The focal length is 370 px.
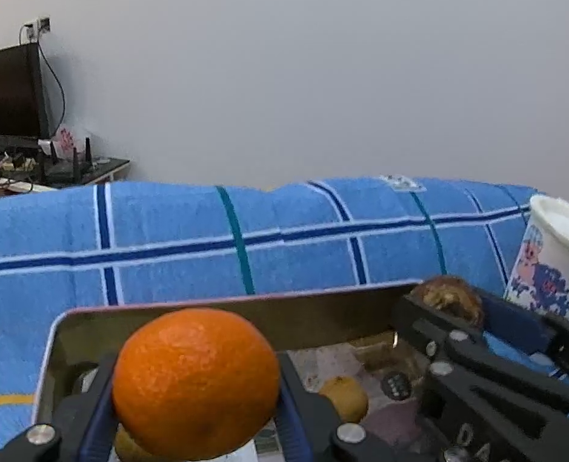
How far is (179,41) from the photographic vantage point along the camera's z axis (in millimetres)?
1159

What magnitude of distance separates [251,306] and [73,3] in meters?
1.618

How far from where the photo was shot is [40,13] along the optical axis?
1.194 metres

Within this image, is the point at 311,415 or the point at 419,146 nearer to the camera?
the point at 311,415

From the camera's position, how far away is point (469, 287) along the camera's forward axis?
16.3 cm

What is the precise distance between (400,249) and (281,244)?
3.55 inches

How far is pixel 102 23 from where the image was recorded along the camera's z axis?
1176mm

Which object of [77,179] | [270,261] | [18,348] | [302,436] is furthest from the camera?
[77,179]

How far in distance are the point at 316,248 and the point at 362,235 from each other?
0.122ft

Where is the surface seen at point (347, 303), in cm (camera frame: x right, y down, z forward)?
(3.5, 3.8, 19.6)

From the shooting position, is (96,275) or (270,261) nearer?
(96,275)

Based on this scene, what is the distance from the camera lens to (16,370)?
14.7cm

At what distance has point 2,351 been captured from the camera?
0.150 meters

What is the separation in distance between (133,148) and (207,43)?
1.767ft

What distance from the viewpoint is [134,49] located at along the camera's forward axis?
120.7 centimetres

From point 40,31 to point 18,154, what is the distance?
1.940 ft

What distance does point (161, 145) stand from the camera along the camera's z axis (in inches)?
53.48

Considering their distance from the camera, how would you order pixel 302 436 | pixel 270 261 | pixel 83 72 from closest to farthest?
pixel 302 436, pixel 270 261, pixel 83 72

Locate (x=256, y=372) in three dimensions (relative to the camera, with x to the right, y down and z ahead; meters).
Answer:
(-0.006, 0.036, 0.090)

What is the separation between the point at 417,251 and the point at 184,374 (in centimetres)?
22.1

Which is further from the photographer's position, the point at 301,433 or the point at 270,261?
the point at 270,261

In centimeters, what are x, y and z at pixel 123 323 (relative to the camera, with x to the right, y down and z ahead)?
(-7.4, 4.3, 15.6)

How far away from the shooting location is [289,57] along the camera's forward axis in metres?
1.106
